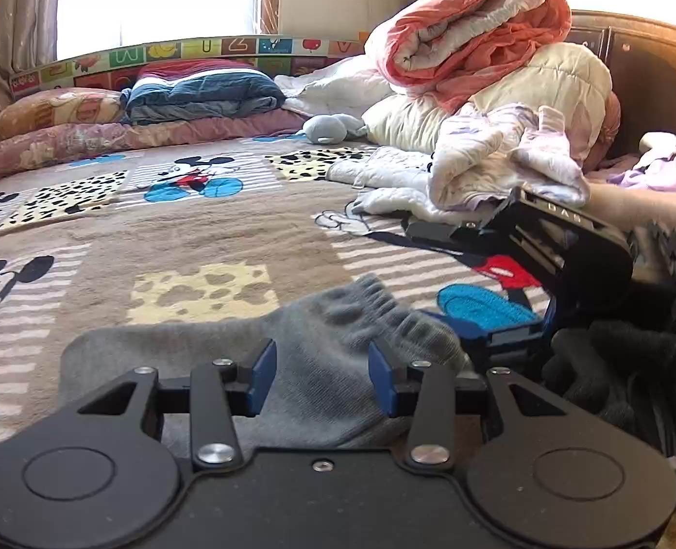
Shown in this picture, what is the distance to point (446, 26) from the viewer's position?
2.392ft

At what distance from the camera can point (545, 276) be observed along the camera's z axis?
0.580 ft

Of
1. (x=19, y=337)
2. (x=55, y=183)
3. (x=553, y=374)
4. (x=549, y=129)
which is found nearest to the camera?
(x=553, y=374)

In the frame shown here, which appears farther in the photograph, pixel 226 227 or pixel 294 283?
pixel 226 227

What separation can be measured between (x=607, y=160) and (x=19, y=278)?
3.876ft

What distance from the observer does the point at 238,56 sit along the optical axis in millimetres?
1382

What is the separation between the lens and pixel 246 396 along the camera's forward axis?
0.09 meters

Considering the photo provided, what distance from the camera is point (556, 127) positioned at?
1.865 ft

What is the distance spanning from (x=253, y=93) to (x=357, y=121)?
1.299 feet

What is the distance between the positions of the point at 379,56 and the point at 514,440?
0.97m

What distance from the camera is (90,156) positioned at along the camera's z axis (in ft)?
3.05

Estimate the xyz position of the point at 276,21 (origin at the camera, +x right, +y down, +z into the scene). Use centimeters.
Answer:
(-28.0, -119.7, 139.1)

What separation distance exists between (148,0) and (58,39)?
0.47 meters

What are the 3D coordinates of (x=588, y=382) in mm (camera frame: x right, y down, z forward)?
(125, 54, 142)

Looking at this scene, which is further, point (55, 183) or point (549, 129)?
point (55, 183)

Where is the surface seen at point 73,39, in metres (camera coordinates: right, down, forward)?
(-1.208, -1.080, 1.057)

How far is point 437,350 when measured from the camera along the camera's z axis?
0.19m

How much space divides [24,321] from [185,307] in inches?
6.94

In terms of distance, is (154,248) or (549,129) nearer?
(154,248)

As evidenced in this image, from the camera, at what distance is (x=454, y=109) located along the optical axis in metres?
0.74

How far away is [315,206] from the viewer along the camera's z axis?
531mm

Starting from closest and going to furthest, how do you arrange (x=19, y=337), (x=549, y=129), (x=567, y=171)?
(x=19, y=337) → (x=567, y=171) → (x=549, y=129)

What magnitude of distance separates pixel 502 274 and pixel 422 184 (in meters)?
0.23
